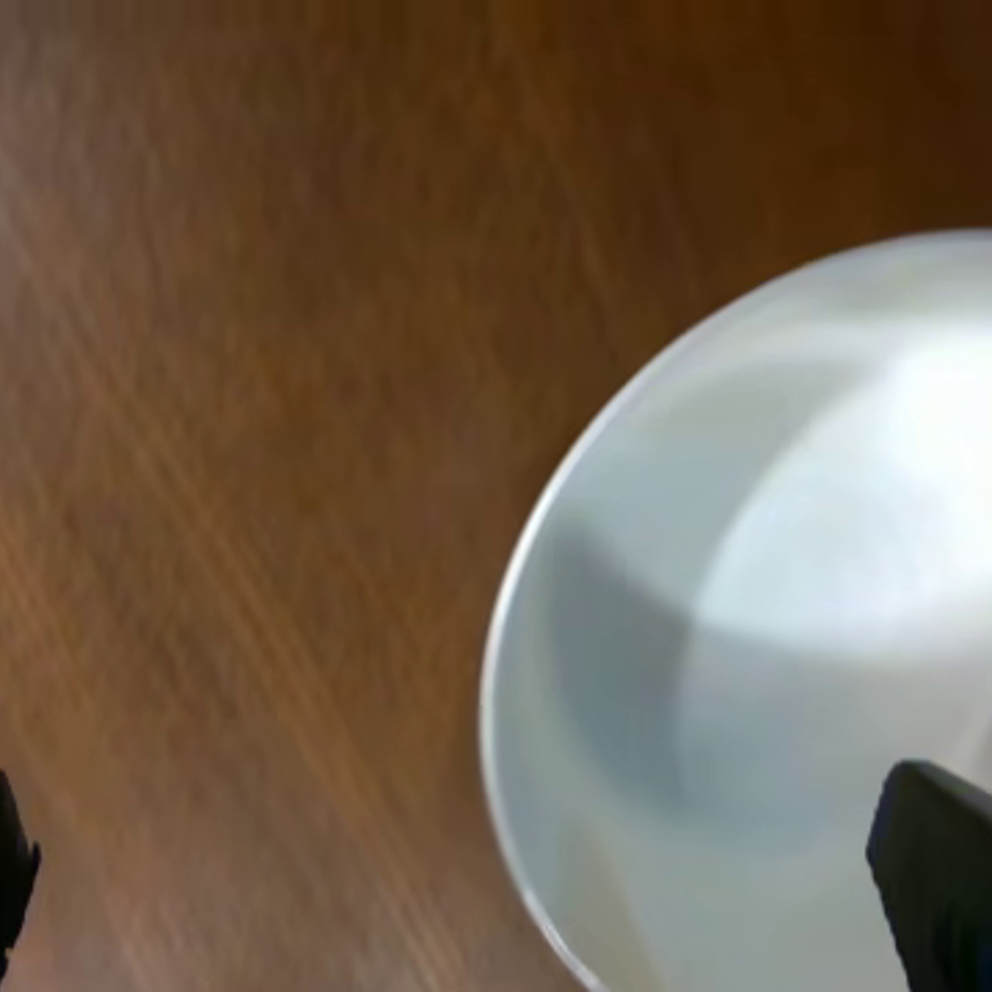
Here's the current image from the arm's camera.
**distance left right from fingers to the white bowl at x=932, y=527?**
Right 8.6 centimeters.

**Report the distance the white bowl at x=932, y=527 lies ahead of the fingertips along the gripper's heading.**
7.1 centimeters.

